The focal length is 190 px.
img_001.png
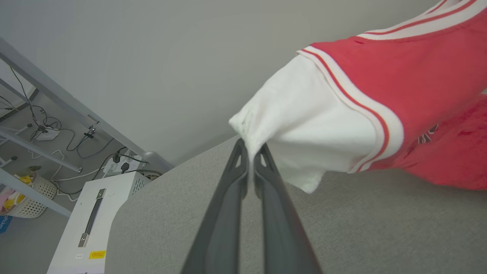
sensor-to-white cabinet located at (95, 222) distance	0.617 metres
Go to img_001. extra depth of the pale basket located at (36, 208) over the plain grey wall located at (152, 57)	0.484 metres
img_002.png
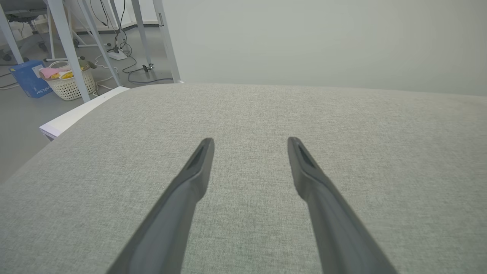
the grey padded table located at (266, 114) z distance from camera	0.272 metres
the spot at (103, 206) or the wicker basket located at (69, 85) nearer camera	The spot at (103, 206)
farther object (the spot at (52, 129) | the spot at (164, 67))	The spot at (164, 67)
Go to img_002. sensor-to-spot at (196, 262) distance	0.135 metres
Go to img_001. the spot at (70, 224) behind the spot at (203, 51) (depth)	0.172 metres
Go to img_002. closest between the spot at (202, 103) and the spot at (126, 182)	The spot at (126, 182)
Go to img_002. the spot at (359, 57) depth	0.512 metres
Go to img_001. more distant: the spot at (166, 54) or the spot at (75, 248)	The spot at (75, 248)
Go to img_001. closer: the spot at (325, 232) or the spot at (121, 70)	The spot at (325, 232)
